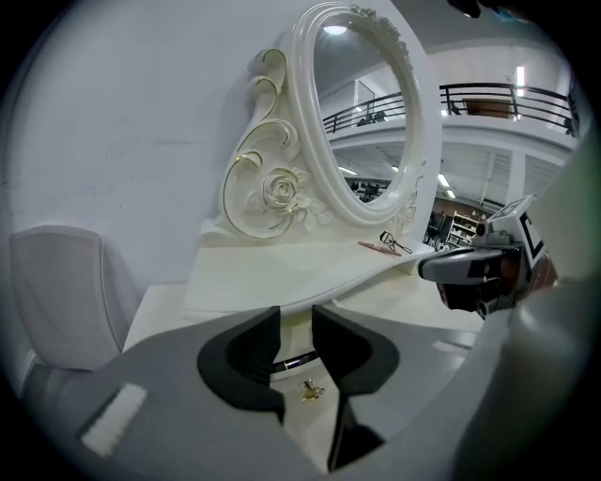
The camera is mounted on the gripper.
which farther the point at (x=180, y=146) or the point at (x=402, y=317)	The point at (x=402, y=317).
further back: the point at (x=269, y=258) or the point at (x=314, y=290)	The point at (x=269, y=258).
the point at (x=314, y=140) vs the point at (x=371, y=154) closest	The point at (x=314, y=140).
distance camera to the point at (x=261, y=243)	0.23 m.
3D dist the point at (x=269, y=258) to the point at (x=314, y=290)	0.09 m.
